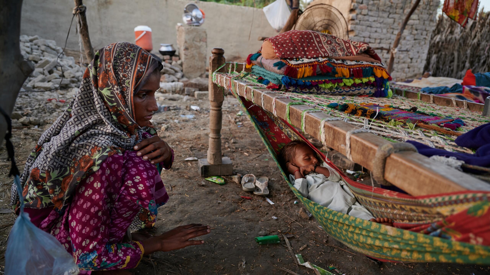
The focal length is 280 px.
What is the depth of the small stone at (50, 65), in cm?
658.6
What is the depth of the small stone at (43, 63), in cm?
650.8
